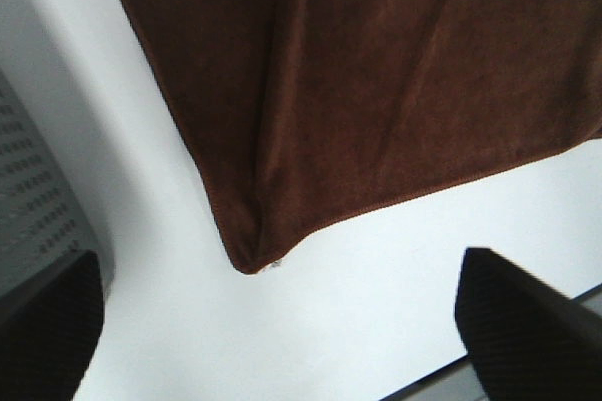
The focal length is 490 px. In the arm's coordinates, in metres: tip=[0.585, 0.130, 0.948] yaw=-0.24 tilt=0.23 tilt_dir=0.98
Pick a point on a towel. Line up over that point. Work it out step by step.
Towel: at (382, 78)
Where the gripper would land: (248, 155)
Gap right in the picture ≈ 0.091 m
Gap up in the picture ≈ 0.053 m
Picture right, in the arm's axes = (cos(yaw), sin(yaw)) = (cos(-0.24), sin(-0.24)) = (0.971, -0.238)
Picture up, in the arm's axes = (-sin(yaw), cos(yaw)) = (0.238, 0.971)
Move = gap right * picture right + gap up * picture up = 0.091 * (0.971, -0.238) + 0.053 * (0.238, 0.971) = (0.101, 0.030) m
Goal = tip + move = (0.585, 0.130) + (0.101, 0.030) = (0.686, 0.160) m
Distance to move = sqrt(0.101^2 + 0.030^2) = 0.105 m
Lined up before moving (within 0.02 m)? 0.105 >= 0.02, so no
